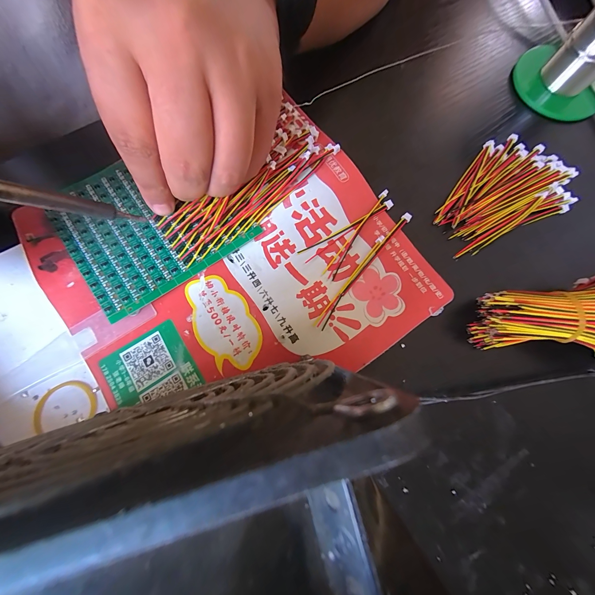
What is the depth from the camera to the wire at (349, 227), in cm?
16.9
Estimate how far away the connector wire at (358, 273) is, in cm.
16.2
